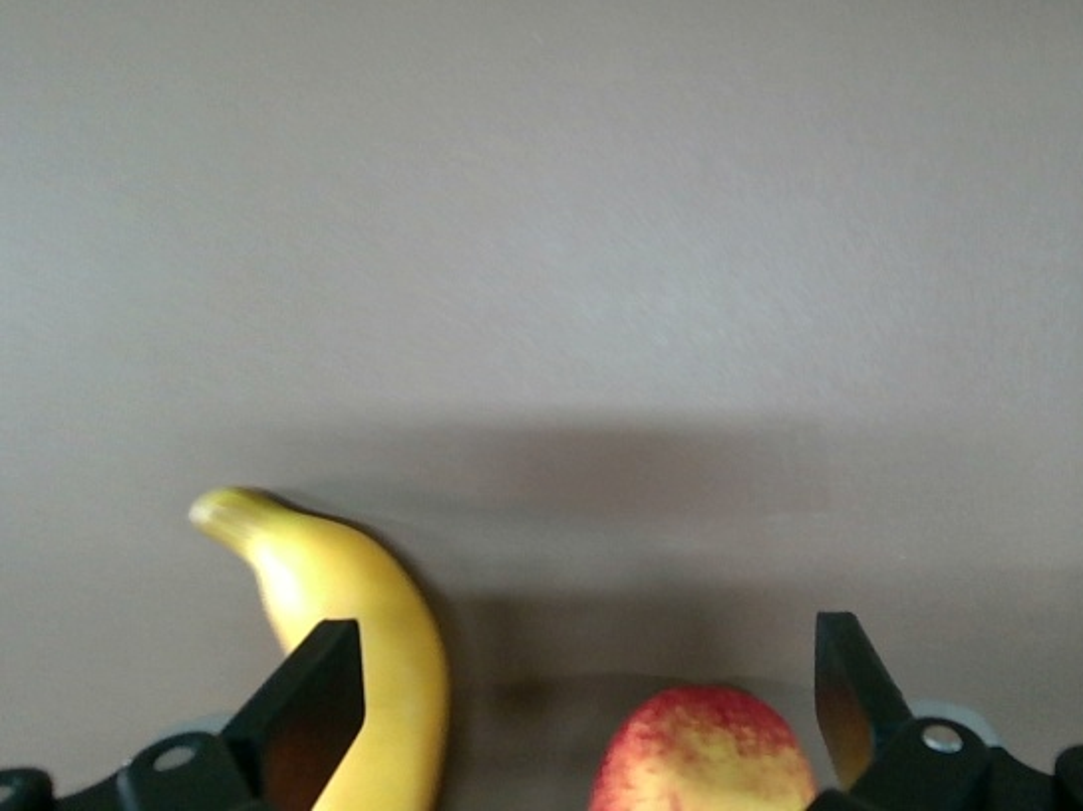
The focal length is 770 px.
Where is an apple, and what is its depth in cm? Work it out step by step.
Position in the image: (704, 746)
Edges: (609, 748), (799, 748)
Span in pixels = 799 - 609 = 190 px
True span ≈ 5.5 cm
Distance = focal length * true span / span in pixels = 770 * 5.5 / 190 = 22.3 cm
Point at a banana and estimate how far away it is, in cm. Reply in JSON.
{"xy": [320, 571], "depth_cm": 22.9}
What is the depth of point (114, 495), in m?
0.251
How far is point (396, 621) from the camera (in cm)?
22.9
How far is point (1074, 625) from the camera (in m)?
0.251
